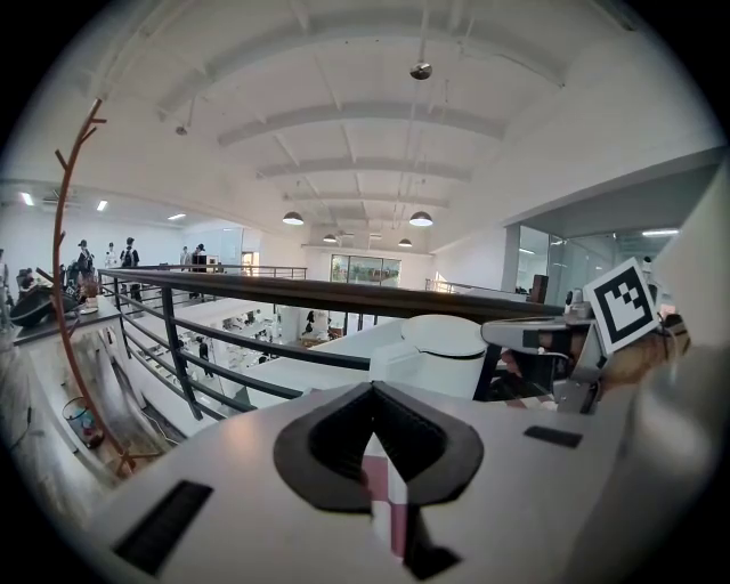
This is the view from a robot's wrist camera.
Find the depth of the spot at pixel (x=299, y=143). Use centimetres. Maybe 285.8cm.
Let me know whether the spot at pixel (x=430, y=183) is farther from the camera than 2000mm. yep
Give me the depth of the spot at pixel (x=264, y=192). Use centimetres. It's 420.5cm away.
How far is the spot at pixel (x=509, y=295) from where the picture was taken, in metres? Maybe 1.893m.
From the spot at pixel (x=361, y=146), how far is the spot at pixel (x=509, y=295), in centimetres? Best guess: 390.7cm.
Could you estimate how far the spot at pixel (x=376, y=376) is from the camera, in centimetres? Roughly 18.3cm from the viewpoint.
